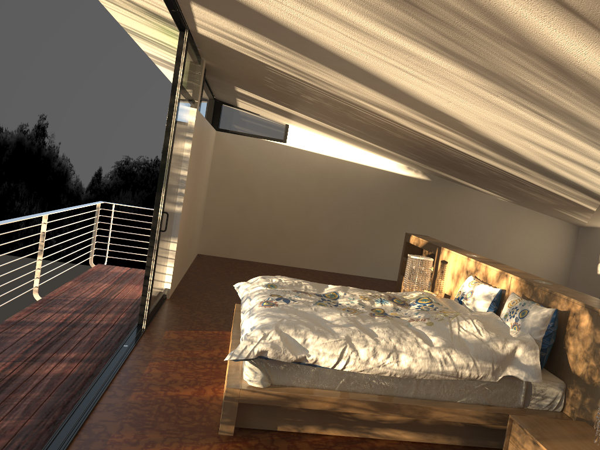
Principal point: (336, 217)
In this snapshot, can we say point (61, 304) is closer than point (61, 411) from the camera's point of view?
No

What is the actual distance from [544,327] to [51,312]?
3.86 metres

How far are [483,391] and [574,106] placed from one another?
1763 mm

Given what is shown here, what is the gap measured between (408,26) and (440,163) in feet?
15.2

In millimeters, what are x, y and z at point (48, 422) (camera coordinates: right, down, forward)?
(-1472, 1049, 2651)

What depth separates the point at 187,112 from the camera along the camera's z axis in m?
4.86

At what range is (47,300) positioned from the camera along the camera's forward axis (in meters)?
4.61

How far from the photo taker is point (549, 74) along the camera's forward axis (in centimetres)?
259

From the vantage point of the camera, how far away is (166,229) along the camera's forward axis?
4.27 m

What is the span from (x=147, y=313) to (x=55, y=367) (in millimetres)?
1024

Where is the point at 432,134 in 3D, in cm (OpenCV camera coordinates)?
(96, -83, 519)

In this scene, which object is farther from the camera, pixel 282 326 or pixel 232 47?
pixel 232 47

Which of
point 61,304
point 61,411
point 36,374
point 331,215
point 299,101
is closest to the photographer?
point 61,411

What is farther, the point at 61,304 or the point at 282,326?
the point at 61,304

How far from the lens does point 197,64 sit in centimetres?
504

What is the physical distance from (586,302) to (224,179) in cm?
610

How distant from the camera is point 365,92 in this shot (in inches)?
169

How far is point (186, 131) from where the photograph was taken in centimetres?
499

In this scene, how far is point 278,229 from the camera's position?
8.46m

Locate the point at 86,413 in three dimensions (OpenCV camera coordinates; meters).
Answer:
(-1.34, 1.06, 2.78)

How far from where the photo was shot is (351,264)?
28.6ft

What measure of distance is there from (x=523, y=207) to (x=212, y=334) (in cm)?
650

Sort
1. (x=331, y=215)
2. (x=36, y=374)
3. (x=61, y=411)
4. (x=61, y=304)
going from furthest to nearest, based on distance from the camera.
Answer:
(x=331, y=215)
(x=61, y=304)
(x=36, y=374)
(x=61, y=411)
